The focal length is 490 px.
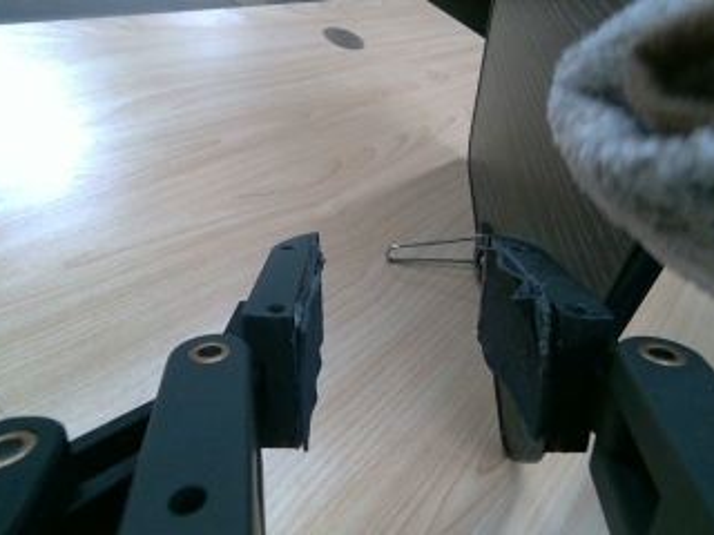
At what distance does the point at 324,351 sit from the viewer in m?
0.272

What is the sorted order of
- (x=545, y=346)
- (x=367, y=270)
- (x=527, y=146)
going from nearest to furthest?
1. (x=545, y=346)
2. (x=527, y=146)
3. (x=367, y=270)

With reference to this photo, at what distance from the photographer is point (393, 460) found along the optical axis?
0.244 metres

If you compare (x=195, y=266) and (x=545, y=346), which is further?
(x=195, y=266)

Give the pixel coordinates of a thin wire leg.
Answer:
(433,250)

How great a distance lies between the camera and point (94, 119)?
1.111ft

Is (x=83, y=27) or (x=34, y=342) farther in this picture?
(x=83, y=27)

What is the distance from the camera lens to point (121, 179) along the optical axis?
1.018 feet

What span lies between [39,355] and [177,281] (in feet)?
0.248

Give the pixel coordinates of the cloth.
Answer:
(710, 146)

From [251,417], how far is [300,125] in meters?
0.376

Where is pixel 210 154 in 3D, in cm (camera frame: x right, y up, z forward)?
(-10.6, 8.2, 35.1)

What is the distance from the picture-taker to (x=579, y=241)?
0.191m

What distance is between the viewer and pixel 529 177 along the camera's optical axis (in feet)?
0.849

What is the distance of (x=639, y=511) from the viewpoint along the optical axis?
0.064 meters

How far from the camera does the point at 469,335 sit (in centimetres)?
31.3

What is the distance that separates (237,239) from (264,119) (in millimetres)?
140

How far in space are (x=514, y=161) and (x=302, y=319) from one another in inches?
9.53

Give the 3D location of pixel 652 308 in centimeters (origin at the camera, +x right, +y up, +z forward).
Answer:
(24.0, -3.3, 39.1)
